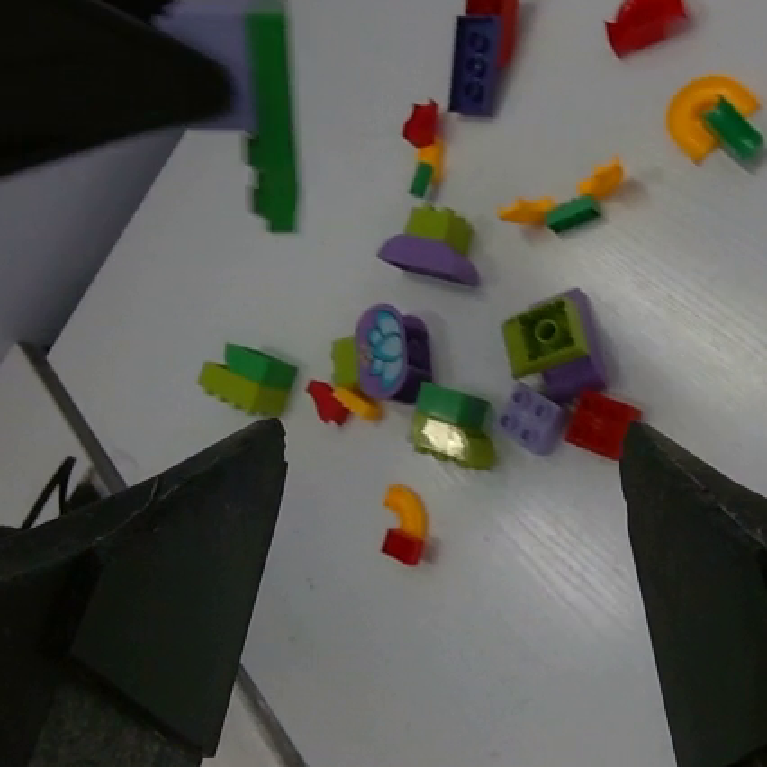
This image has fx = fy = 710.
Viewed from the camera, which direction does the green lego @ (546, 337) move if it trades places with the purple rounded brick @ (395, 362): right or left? left
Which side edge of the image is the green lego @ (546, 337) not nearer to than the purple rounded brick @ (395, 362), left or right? left
